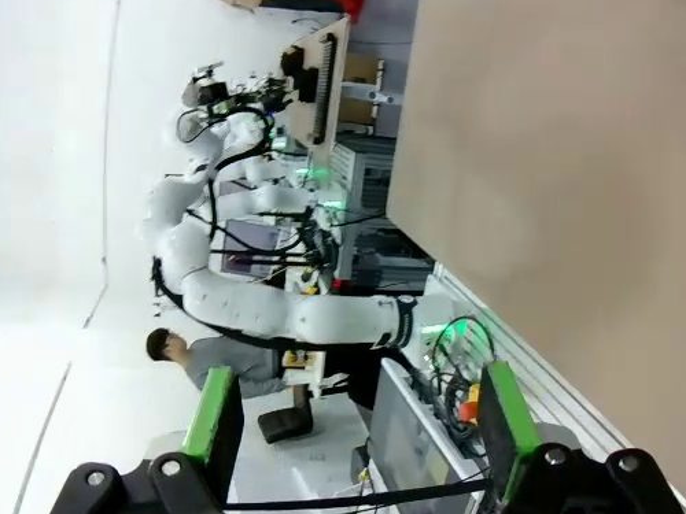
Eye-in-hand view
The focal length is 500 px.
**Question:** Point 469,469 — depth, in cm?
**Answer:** 101 cm.

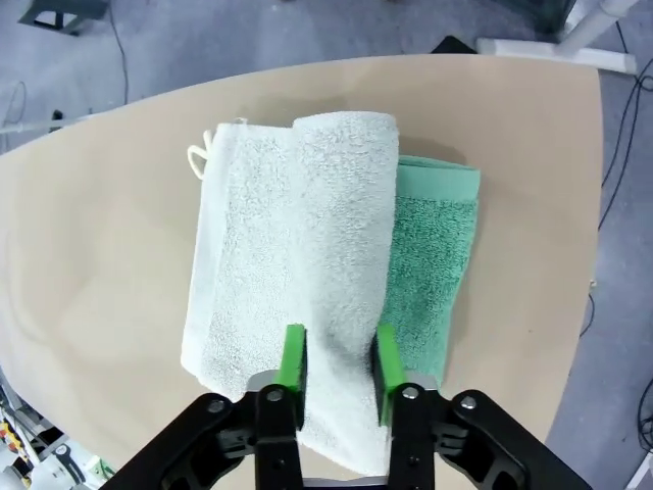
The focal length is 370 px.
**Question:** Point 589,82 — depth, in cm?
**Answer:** 18 cm.

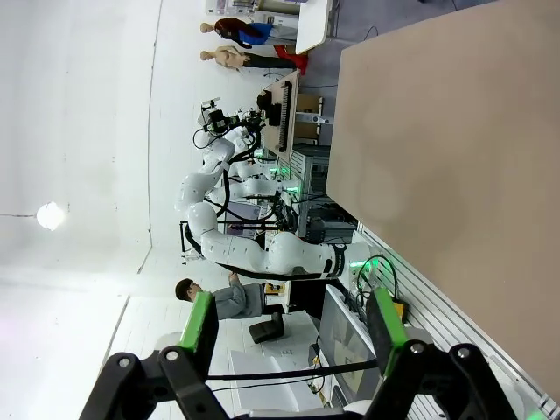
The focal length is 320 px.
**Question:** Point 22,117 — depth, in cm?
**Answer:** 399 cm.

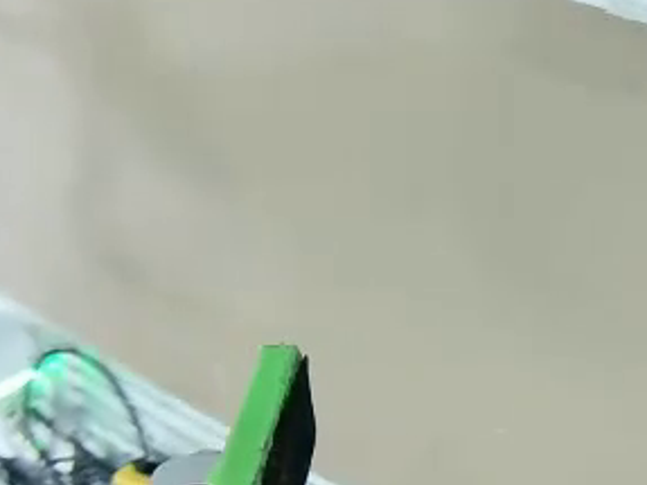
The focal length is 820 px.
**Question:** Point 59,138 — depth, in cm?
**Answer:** 69 cm.

